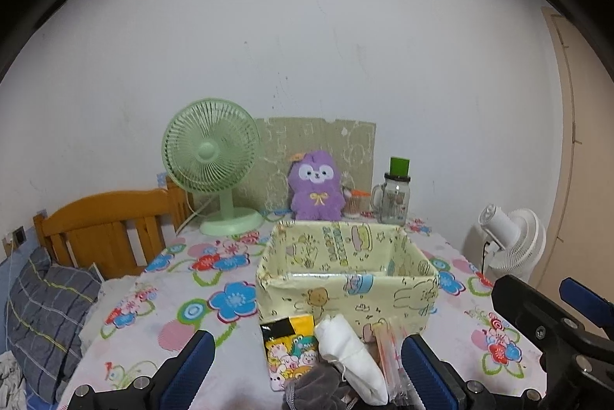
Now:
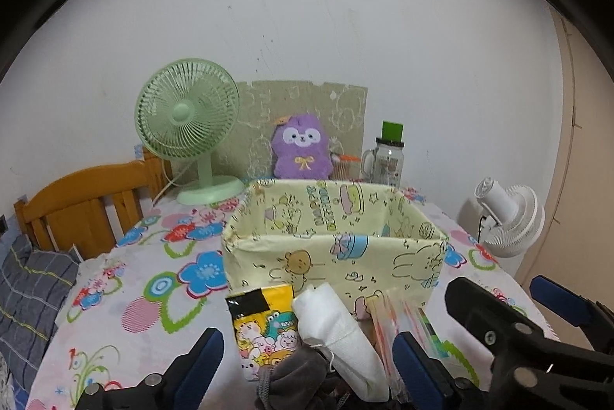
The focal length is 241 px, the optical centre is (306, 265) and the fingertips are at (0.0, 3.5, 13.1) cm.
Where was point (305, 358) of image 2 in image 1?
[323, 370]
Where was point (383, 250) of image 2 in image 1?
[385, 286]
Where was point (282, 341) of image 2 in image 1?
[304, 358]
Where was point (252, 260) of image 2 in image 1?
[281, 295]
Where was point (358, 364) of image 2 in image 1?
[364, 375]
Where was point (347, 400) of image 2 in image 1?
[355, 404]
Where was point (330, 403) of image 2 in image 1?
[342, 406]
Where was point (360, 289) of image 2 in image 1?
[367, 317]
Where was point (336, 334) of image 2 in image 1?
[347, 352]
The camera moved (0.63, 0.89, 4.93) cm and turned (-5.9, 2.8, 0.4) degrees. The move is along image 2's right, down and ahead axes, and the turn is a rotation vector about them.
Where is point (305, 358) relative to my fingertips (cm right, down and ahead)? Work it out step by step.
In image 1: (323, 370)
Lens distortion: too large to triangulate
Estimated depth ≈ 15.3 cm
Right of the camera ≈ -0.1 cm
Down from the camera ≈ 6.2 cm
Offset = (right, down, depth) − fingertips = (-0.1, 6.2, 15.3) − (0.0, 3.5, 13.1) = (-0.1, 2.7, 2.2) cm
Is that point where the fingertips would close? no
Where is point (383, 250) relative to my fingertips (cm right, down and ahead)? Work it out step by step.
In image 1: (385, 286)
Lens distortion: too large to triangulate
Estimated depth ≈ 18.3 cm
Right of the camera ≈ 6.1 cm
Down from the camera ≈ -1.2 cm
Offset = (right, down, depth) − fingertips = (6.1, -1.2, 18.3) − (0.0, 3.5, 13.1) = (6.1, -4.7, 5.2) cm
Is that point where the fingertips would close? no
